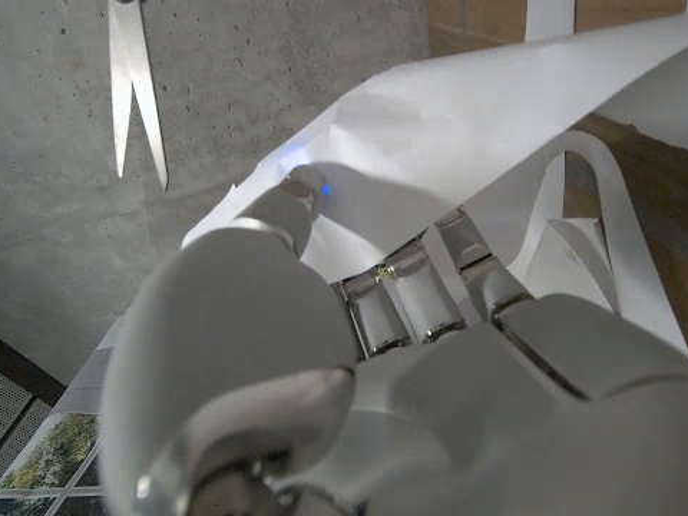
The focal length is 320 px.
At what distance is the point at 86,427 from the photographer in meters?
0.522

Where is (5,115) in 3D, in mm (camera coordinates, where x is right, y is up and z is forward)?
(-753, 291, 737)

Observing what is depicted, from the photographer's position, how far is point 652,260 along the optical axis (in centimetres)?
21.4

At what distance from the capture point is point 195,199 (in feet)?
2.864

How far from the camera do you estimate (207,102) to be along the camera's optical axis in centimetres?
74.3

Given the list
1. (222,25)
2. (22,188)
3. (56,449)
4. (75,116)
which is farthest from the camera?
(22,188)

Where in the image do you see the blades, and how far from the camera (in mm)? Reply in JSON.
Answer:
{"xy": [138, 86], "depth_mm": 168}

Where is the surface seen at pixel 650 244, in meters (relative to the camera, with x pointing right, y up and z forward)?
(0.230, 0.009, 0.235)

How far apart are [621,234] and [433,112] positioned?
0.201 m

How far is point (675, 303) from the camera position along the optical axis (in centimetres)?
22.3

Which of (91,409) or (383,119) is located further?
(91,409)

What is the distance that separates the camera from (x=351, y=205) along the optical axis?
127 mm

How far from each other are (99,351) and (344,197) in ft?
2.546

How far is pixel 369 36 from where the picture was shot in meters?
0.690

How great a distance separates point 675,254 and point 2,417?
167.7 cm

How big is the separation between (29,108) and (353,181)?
0.965m

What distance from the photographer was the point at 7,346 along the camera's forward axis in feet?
3.700

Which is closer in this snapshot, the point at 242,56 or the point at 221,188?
the point at 242,56
